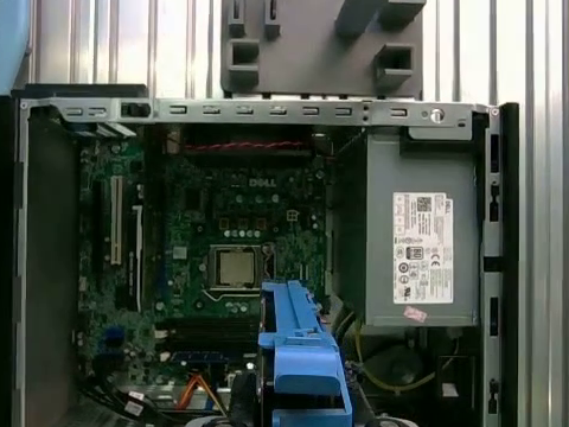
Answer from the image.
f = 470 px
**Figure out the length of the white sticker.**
3.0 inches

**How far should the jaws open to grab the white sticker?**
1.7 inches

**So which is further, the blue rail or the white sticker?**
the white sticker

